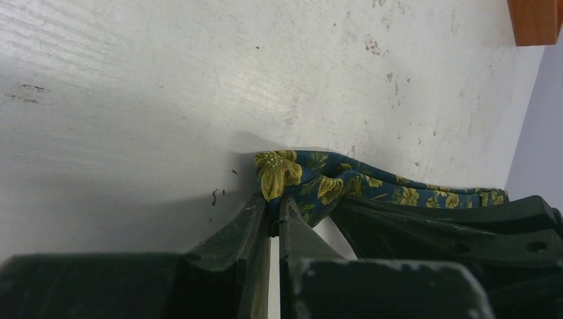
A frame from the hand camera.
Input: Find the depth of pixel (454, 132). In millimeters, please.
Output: Pixel (454, 132) sits about 368 millimeters away.
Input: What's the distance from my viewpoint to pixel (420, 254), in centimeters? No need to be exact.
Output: Pixel (420, 254) sits about 17 centimeters away.
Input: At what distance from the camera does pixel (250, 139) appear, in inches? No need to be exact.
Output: About 6 inches from the camera.
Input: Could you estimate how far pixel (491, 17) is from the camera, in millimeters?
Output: Maybe 376 millimeters.
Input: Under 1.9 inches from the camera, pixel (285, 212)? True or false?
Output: False
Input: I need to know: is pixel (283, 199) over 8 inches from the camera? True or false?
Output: False
